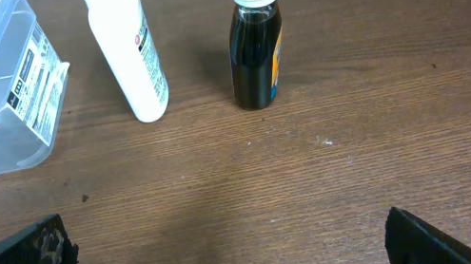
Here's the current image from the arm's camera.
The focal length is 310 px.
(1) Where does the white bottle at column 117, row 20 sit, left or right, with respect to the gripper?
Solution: left
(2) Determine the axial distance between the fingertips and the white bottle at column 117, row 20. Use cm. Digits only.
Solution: 11.9
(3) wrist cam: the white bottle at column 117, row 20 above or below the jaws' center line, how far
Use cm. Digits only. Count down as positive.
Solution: -4.8
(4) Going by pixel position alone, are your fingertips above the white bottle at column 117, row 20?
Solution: no
